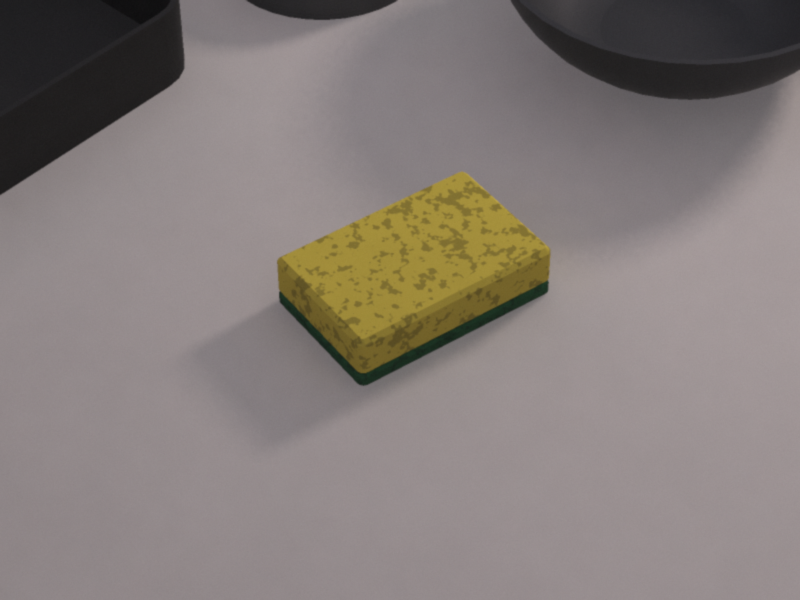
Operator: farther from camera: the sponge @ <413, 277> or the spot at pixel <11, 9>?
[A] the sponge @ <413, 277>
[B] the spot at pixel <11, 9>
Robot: B
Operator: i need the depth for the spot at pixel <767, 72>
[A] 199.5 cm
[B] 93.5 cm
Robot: B
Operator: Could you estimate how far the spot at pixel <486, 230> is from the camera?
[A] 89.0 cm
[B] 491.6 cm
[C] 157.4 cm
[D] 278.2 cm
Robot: A
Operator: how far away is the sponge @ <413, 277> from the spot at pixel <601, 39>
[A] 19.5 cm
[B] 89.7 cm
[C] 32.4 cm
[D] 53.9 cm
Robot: A
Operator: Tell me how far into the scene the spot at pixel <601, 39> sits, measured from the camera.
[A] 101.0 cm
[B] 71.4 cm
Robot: A
